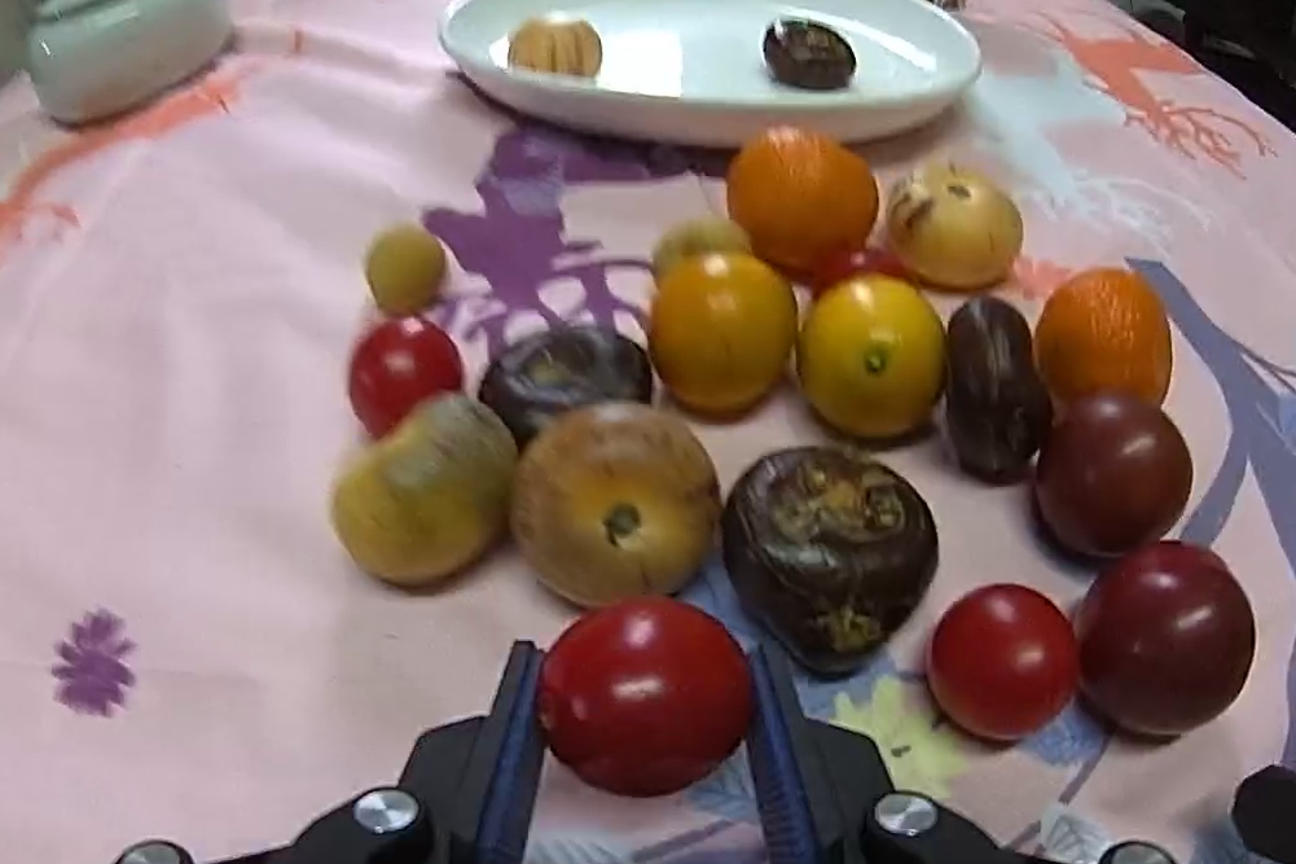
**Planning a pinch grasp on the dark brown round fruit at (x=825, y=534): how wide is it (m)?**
0.043

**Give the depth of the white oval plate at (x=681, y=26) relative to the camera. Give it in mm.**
390

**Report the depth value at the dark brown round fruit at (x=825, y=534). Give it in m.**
0.146

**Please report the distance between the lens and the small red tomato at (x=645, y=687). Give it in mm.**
102

